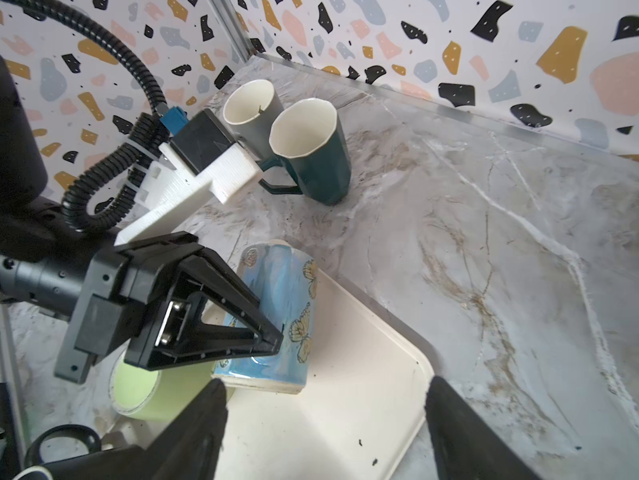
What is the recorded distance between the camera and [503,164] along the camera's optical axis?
0.327m

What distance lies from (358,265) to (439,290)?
3.79 inches

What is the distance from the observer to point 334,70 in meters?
0.532

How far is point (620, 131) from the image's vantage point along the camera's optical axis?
290mm

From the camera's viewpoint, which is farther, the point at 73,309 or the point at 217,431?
the point at 73,309

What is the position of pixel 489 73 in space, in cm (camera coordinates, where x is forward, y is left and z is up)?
(34.0, -22.0, 20.1)

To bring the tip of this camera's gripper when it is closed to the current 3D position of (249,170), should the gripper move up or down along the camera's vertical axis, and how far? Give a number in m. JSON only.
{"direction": "up", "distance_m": 0.088}

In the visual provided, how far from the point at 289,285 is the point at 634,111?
15.36 inches

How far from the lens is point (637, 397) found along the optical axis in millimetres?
210

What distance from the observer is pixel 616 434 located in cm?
20.6

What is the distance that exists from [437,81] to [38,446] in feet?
2.084

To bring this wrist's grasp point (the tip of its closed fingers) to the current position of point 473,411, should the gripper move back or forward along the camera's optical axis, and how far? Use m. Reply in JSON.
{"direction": "back", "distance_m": 0.019}

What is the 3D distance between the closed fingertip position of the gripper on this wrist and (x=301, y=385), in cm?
14.0

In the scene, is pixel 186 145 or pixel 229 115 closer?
pixel 186 145

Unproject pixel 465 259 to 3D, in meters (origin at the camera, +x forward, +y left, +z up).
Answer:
(0.295, -0.163, -0.021)

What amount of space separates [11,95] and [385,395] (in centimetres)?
32.3

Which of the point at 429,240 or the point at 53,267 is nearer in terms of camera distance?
the point at 53,267

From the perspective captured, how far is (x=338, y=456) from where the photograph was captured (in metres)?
0.259

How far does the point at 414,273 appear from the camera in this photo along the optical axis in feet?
1.011

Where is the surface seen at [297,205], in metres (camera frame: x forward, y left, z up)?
(0.407, 0.032, 0.048)

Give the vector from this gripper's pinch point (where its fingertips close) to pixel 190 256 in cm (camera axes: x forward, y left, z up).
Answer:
(7.5, 8.2, 4.0)

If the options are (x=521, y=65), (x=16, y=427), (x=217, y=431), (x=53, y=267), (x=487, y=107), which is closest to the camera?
(x=217, y=431)

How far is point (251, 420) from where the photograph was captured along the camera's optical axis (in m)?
0.301

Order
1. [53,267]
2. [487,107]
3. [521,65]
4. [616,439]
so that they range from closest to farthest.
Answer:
[53,267] < [616,439] < [521,65] < [487,107]

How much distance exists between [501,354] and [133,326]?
0.296m

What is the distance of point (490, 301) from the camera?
0.271m

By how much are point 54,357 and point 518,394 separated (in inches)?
25.06
